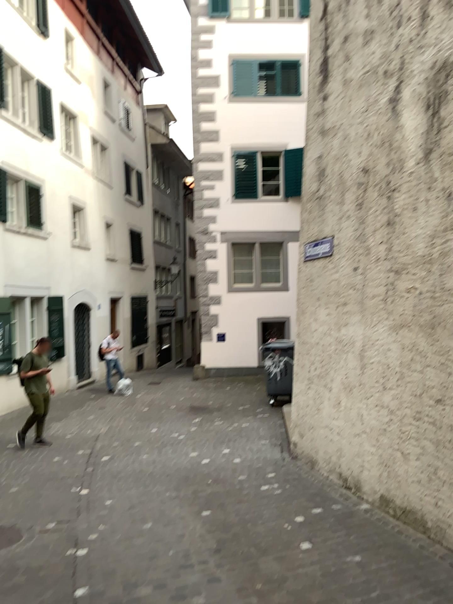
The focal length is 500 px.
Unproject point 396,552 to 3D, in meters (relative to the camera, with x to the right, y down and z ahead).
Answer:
(1.22, 1.82, 3.63)

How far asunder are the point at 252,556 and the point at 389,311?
7.39ft

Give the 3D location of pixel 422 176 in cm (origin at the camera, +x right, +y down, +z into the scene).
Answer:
(150, -95, 388)

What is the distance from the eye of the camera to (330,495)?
4.89 m

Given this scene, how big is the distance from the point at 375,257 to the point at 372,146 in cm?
105

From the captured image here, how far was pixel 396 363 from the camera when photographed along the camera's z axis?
4.18 m

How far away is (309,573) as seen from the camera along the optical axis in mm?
3436

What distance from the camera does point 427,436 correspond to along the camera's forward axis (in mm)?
3754

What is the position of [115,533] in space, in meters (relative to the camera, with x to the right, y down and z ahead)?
(-0.99, 2.06, 4.45)

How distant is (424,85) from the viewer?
3904mm

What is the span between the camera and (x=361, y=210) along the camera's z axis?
497 cm

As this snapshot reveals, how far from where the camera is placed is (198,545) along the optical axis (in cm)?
408

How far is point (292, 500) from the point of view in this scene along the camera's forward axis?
488 cm

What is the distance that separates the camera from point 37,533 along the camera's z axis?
4543 mm
